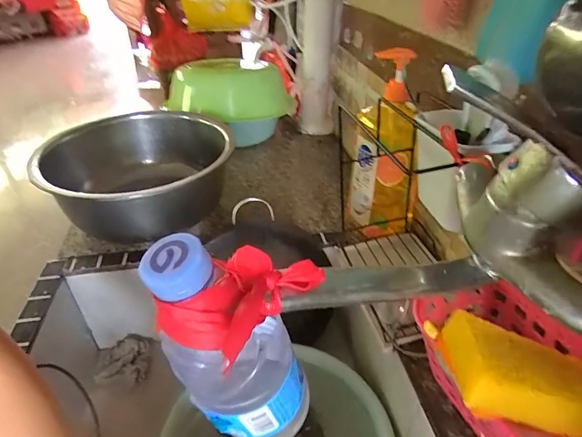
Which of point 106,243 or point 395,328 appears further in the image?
point 106,243

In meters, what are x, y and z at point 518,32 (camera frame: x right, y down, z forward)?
(0.234, -0.190, 0.397)

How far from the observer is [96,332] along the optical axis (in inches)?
26.66

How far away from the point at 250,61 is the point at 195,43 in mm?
192

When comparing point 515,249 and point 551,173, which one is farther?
point 515,249

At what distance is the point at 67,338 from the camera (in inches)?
24.94

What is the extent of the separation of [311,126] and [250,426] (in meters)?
0.917

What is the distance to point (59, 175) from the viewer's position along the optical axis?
0.658 meters

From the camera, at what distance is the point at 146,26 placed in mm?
1212

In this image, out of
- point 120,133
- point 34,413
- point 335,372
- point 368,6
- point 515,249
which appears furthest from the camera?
point 368,6

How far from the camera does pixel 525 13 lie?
36.9cm

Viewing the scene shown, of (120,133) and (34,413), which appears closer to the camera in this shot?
(34,413)

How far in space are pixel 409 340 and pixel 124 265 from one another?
0.447 m

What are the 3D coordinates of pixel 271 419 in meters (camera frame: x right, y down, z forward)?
(-0.013, 0.131, 0.252)

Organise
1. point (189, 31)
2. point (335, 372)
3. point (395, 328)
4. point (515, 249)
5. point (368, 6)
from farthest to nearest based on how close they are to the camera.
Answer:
point (189, 31) → point (368, 6) → point (335, 372) → point (395, 328) → point (515, 249)

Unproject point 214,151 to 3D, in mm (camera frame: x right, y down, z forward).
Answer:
(-156, -136, 791)

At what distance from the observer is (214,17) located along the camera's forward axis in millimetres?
1215

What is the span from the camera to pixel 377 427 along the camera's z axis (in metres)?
0.519

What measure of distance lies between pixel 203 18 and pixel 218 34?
0.062 meters

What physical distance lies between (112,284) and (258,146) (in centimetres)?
49.7

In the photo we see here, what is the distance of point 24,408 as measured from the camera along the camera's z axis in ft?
0.977

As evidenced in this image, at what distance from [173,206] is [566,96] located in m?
0.572

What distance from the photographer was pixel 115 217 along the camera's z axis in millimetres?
632
